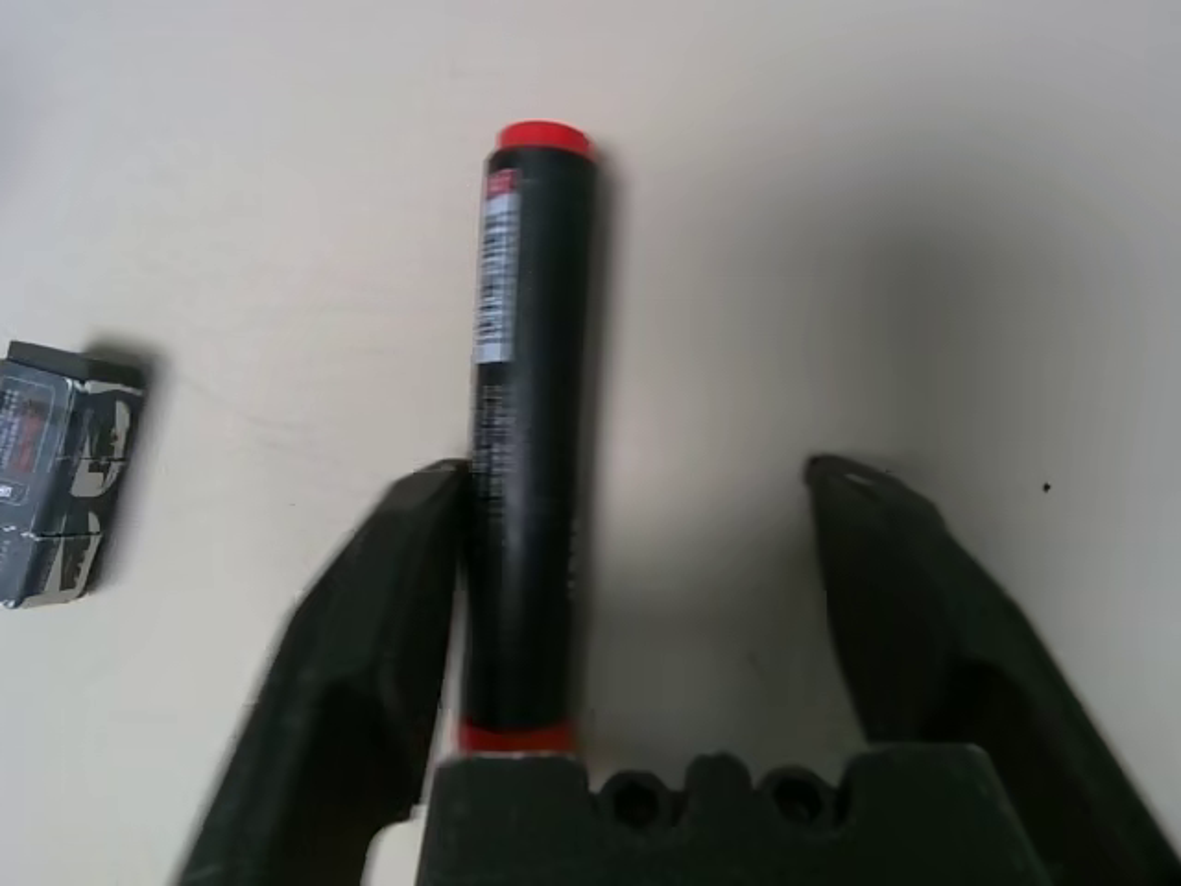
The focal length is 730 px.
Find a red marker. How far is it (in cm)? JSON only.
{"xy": [526, 445], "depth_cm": 11.3}
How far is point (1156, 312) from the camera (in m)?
0.11
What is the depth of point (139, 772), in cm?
12.4
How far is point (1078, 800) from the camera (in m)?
0.07
